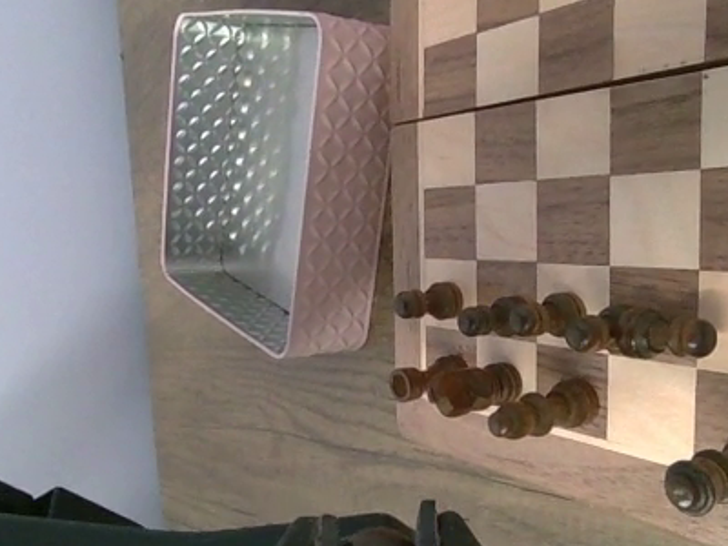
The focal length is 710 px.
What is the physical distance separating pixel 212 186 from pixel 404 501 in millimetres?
252

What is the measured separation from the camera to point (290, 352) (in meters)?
0.360

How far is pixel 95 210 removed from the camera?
71.3 centimetres

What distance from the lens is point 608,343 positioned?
8.66 inches

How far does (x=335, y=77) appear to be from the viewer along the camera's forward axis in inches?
12.99

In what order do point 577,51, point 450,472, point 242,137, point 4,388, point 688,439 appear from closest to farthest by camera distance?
1. point 688,439
2. point 577,51
3. point 450,472
4. point 242,137
5. point 4,388

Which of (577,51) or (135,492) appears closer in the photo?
(577,51)

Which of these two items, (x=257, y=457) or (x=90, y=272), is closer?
(x=257, y=457)

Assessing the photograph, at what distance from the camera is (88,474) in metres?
0.681

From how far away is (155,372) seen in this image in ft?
2.141

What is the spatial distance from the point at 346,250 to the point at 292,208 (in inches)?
3.69

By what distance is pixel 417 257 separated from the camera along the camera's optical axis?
0.313 m

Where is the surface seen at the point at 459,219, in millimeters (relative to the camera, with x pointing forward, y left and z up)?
(290, -39, 22)

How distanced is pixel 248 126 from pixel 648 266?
0.326 m

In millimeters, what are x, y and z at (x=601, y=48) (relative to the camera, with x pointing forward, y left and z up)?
(234, -78, 73)

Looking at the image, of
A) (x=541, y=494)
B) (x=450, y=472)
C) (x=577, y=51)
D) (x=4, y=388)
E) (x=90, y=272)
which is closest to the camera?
(x=577, y=51)

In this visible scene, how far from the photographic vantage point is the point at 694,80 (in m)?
0.209

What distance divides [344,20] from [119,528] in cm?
26.9

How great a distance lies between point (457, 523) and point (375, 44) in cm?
29.0

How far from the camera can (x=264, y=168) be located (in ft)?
1.541

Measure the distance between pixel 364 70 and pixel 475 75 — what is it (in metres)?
0.075

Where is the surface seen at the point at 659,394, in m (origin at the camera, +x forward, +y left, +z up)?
(0.223, -0.094, -0.038)

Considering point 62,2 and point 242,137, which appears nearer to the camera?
point 242,137
